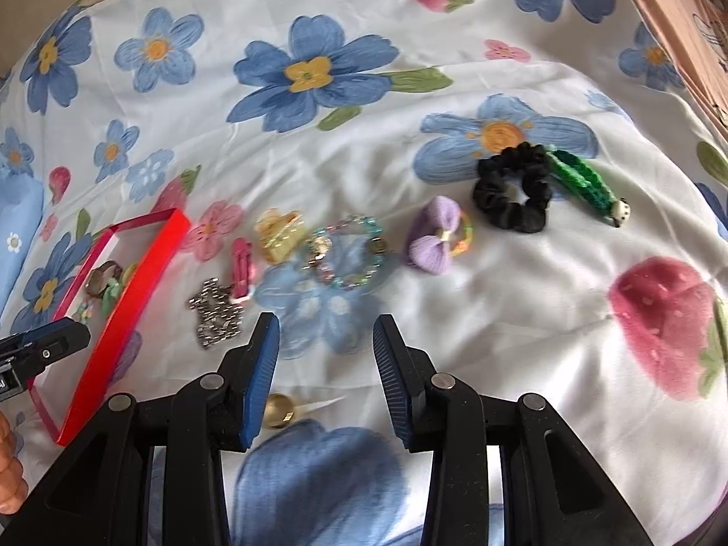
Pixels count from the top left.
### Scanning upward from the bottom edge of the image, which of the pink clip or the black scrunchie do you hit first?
The pink clip.

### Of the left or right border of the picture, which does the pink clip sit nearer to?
Left.

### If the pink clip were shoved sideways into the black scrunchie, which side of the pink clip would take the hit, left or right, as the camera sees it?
Right.

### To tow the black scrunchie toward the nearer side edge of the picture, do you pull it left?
No.

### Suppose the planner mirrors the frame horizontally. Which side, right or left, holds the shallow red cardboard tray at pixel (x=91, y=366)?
Right.

